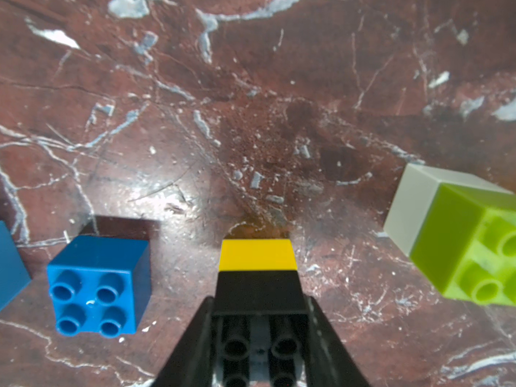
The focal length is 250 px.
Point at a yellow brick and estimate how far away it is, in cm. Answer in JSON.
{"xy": [257, 254], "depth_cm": 10.5}
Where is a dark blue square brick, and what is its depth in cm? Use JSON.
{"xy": [99, 282], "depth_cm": 9.6}
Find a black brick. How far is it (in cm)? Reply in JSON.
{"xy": [259, 331], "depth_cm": 8.1}
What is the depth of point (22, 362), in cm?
13.5
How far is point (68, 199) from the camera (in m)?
0.106
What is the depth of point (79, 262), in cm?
9.7
